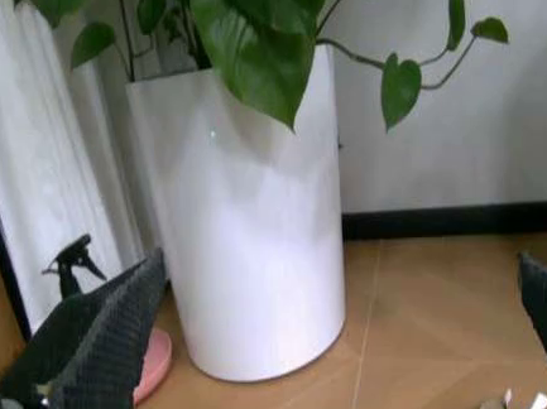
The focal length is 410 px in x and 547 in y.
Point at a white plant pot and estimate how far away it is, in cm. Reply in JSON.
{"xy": [243, 188], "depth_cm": 63.8}
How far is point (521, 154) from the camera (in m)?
1.012
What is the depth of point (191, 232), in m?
0.682
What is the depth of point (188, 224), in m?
0.678
